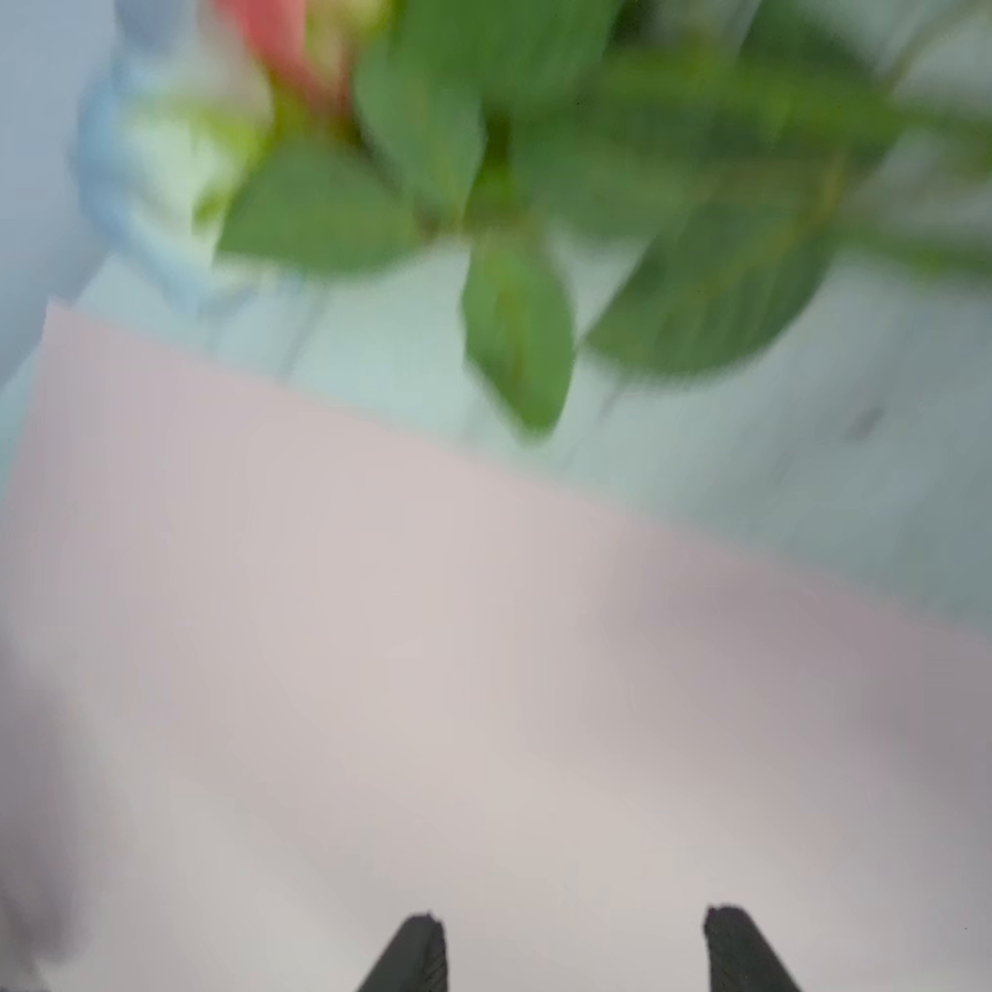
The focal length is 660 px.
In the camera image, if the gripper moves a little to the right, is it moving away from or toward the bouquet seen at (328, 136)?
Answer:
away from
Going by the picture, should the bouquet seen at (328, 136) be shifted right or left to make it more off-centre?
Answer:
left
